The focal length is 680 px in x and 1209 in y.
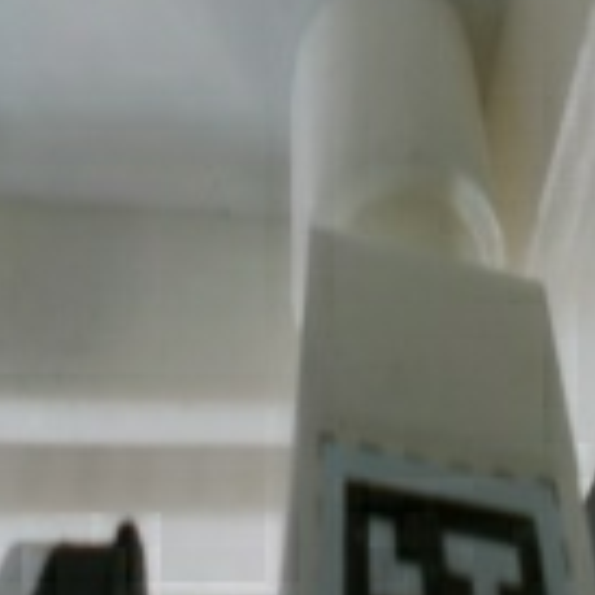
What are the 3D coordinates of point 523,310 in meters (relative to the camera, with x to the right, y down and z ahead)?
(0.029, 0.001, 0.084)

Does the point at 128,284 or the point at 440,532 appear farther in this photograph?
the point at 128,284

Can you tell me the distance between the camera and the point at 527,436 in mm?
76

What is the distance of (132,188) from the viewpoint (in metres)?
0.13

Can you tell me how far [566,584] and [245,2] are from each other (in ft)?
0.25

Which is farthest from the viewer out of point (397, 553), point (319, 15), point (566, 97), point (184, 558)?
point (184, 558)

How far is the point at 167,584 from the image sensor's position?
14.5 cm

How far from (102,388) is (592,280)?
83mm

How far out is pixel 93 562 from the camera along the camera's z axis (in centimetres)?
8.2

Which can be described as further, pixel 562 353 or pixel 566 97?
pixel 562 353

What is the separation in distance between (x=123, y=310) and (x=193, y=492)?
0.02 meters

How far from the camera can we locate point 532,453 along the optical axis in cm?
7.5

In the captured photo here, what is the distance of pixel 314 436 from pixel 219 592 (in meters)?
0.08

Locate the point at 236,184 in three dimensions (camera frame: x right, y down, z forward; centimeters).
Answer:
(-1.2, -1.2, 13.4)

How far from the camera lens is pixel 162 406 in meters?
0.12

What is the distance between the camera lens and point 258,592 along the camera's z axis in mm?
149

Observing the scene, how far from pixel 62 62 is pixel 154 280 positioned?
2.6cm

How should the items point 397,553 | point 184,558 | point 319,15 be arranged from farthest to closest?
1. point 184,558
2. point 319,15
3. point 397,553

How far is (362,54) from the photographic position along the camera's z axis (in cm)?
10.5

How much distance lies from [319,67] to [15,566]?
0.06 m

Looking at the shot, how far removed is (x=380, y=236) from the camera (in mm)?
99

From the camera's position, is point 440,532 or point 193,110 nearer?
point 440,532

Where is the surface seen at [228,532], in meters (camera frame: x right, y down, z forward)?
(-0.013, 0.026, 0.139)
